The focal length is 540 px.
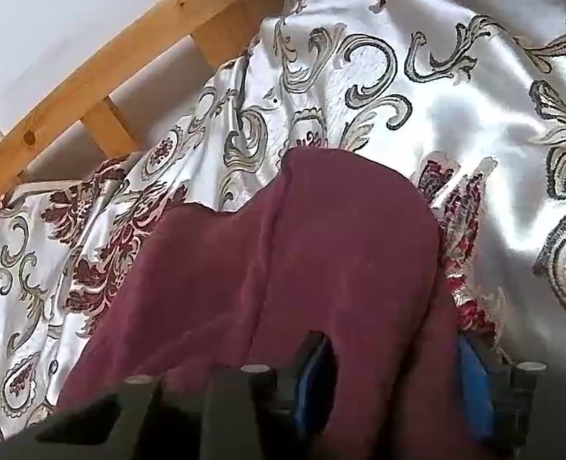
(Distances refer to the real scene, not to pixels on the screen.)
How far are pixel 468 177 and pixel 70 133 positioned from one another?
66.2cm

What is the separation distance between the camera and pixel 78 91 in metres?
0.66

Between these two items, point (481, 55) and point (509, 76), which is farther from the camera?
point (481, 55)

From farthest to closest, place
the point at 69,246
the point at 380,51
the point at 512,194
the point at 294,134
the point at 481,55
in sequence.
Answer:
1. the point at 69,246
2. the point at 294,134
3. the point at 380,51
4. the point at 481,55
5. the point at 512,194

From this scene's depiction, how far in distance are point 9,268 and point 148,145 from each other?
0.838 feet

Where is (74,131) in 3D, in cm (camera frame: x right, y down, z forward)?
(-30.0, -13.5, 71.1)

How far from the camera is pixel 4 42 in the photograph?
702 millimetres

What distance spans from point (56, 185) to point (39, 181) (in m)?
0.04

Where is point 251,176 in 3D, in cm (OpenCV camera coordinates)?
(-2.4, -4.0, 40.2)

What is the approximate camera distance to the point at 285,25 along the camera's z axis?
446 mm

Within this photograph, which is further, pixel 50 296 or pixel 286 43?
pixel 50 296

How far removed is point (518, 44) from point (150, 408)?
0.22 m

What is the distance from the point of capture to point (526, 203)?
0.14 metres

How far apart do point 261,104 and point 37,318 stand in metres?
0.34

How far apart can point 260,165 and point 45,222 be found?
1.359ft

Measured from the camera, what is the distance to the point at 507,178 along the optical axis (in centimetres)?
15.6

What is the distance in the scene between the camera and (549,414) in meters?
0.07

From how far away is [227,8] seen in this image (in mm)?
608

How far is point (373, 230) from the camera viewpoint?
0.16 m

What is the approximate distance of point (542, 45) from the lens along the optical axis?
0.23 meters

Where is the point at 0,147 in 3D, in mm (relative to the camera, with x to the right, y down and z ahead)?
(-425, -117, 709)

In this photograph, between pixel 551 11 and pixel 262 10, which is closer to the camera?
pixel 551 11

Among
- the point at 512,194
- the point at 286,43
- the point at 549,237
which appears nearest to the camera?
the point at 549,237
